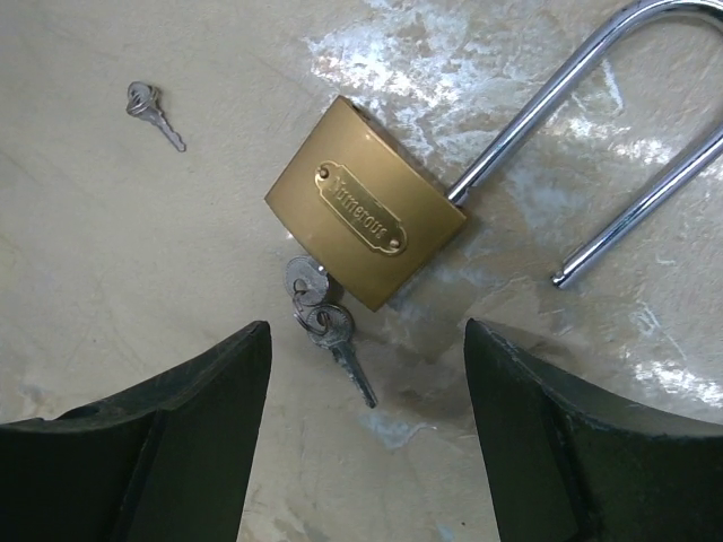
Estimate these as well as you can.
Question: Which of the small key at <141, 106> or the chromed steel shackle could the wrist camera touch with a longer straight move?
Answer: The small key

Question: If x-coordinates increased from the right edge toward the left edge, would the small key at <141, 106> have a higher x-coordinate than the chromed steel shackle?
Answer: Yes

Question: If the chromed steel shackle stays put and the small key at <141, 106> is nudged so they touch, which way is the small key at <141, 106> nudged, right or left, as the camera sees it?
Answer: Right

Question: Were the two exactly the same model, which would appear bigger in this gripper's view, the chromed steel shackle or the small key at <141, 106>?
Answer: The chromed steel shackle

